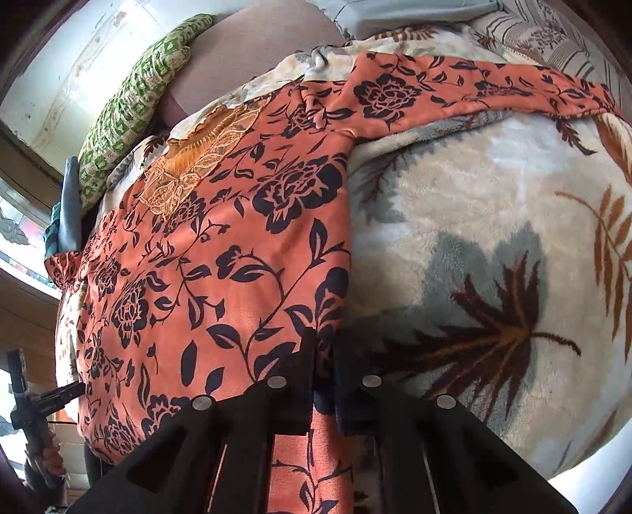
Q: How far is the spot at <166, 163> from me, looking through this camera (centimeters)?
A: 31
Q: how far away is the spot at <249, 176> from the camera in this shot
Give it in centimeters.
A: 23
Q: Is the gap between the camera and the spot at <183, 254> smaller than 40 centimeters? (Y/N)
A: Y
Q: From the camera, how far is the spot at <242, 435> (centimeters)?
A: 6
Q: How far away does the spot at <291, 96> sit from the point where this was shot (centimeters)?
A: 27
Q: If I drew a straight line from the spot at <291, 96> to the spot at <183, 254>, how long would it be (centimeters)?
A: 25
